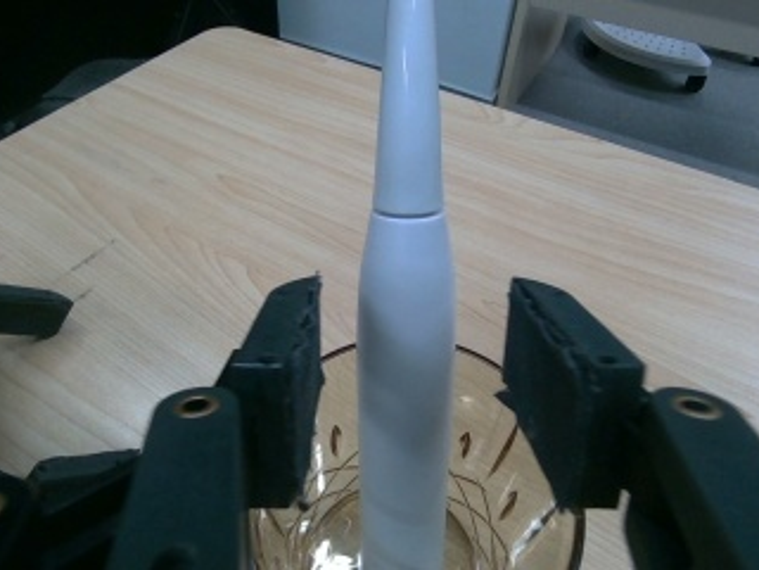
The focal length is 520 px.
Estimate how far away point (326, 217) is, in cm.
32.1
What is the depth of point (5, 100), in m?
1.265
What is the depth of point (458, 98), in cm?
41.4
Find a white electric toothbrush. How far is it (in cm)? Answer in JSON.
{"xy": [404, 290], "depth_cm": 9.5}
